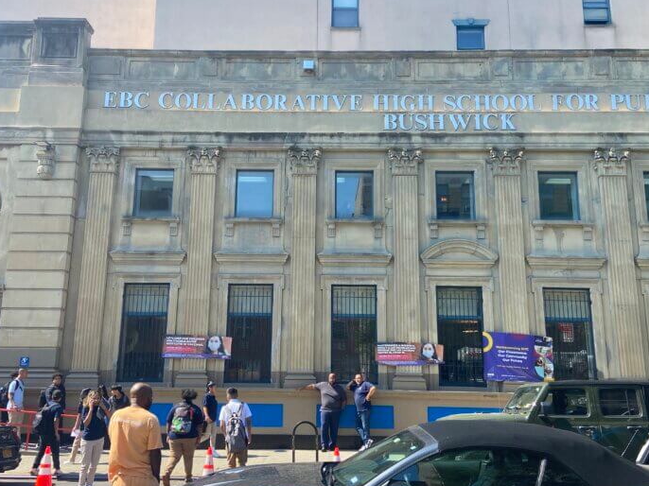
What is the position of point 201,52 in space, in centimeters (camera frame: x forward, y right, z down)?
(1713, -353, -550)

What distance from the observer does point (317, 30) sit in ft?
66.5

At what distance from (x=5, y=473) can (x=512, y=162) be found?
14108mm

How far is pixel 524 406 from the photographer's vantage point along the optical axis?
33.5ft

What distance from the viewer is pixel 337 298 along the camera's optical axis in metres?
16.0

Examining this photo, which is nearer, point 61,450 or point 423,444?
point 423,444

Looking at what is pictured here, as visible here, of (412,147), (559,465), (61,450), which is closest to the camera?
(559,465)

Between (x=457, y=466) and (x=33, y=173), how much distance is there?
15.2 metres

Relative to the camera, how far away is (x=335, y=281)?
15936 mm

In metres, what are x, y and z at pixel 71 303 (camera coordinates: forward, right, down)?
(15.81, -6.75, 1.60)

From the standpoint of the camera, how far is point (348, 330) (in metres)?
15.8

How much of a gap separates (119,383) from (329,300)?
588 centimetres

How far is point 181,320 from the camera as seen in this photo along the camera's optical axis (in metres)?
15.6

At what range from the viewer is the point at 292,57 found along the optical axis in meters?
17.3

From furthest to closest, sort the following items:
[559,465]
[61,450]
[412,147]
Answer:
1. [412,147]
2. [61,450]
3. [559,465]

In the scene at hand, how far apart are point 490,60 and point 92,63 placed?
11.5 metres

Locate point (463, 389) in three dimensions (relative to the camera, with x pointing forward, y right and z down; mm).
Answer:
(15331, 3576, 3772)

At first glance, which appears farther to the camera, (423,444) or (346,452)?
(346,452)

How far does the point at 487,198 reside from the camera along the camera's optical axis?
648 inches

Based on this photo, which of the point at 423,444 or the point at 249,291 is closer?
the point at 423,444

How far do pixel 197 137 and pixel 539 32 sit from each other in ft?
40.9

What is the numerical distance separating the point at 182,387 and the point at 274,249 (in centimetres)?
431

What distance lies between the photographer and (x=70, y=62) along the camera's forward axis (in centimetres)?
1691
